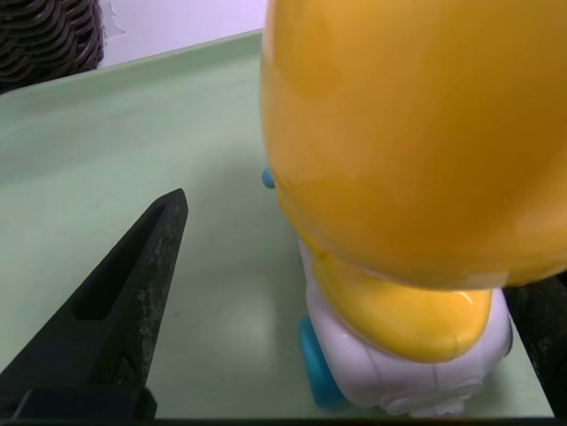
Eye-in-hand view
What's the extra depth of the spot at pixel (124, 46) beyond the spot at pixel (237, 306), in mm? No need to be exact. 74 mm
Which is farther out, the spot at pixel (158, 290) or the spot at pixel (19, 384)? The spot at pixel (158, 290)
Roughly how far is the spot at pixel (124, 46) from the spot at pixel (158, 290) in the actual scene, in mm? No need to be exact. 163 mm
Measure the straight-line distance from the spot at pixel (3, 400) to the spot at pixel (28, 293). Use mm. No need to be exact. 94 mm
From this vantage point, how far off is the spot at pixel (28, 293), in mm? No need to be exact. 140 mm
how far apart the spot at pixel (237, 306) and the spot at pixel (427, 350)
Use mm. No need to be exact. 72 mm
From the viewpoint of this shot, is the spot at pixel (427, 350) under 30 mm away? No
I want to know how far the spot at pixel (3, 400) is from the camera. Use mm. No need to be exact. 60 mm
